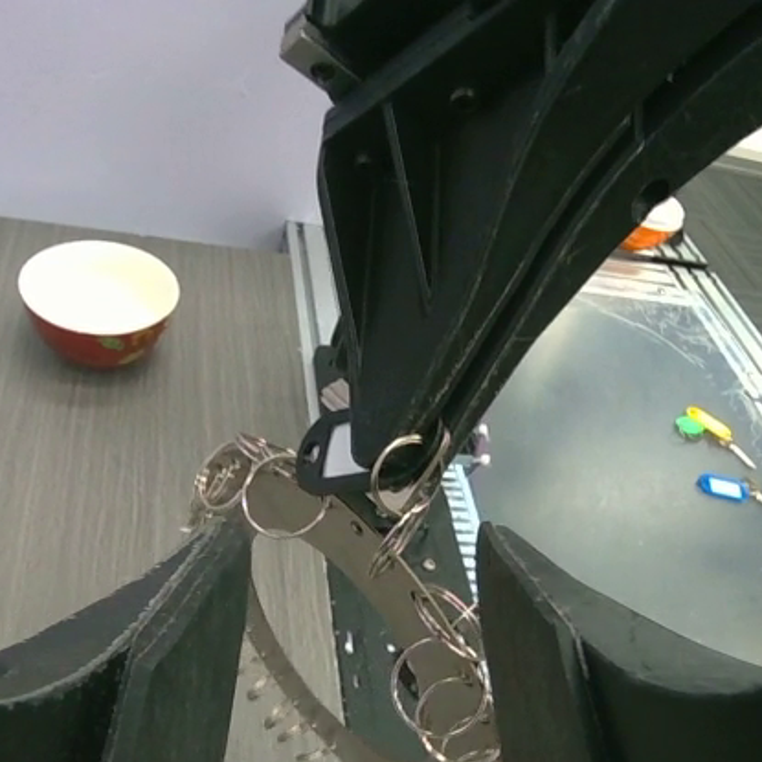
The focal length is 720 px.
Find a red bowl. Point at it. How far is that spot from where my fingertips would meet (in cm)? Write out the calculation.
Where the fingertips would meet: at (359, 532), depth ~ 14.9 cm
Red bowl: at (100, 298), depth ~ 58.4 cm
Forward = object depth - fingertip depth = 58.4 - 14.9 = 43.5 cm
Right of the fingertips ~ -22.1 cm
Down from the fingertips ~ -13.7 cm
Distance = sqrt(forward**2 + right**2 + down**2) = sqrt(43.5**2 + (-22.1)**2 + (-13.7)**2) = 50.7 cm
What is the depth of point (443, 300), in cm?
14.9
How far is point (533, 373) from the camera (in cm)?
72.0
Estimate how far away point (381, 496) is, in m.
0.159
